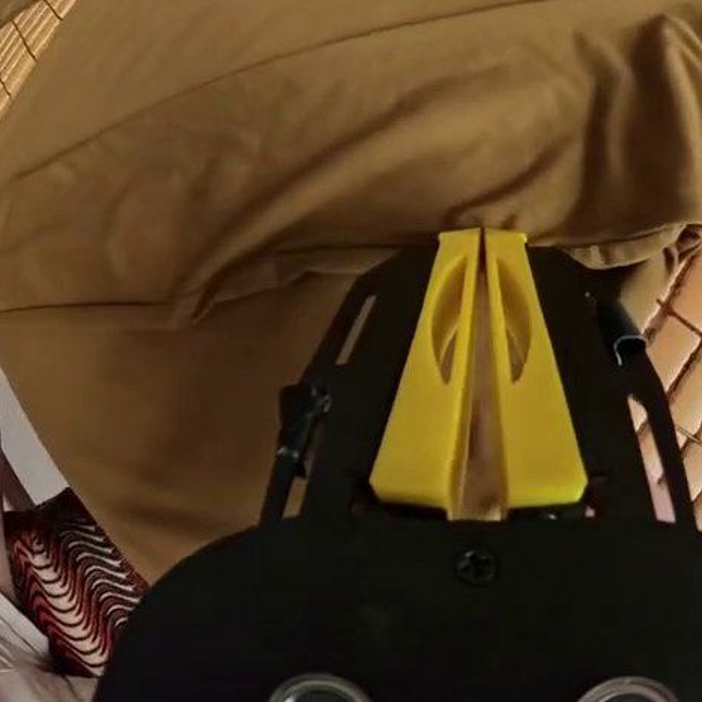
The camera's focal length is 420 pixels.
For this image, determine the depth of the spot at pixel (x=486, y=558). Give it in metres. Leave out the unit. 0.052
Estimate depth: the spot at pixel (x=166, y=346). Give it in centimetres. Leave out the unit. 19.6
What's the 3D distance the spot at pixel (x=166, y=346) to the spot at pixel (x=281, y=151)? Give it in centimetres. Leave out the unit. 10.4
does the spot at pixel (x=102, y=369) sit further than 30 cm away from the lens Nope
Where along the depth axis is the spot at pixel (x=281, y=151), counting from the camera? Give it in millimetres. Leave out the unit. 173
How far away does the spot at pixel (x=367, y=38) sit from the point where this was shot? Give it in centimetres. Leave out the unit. 16.1
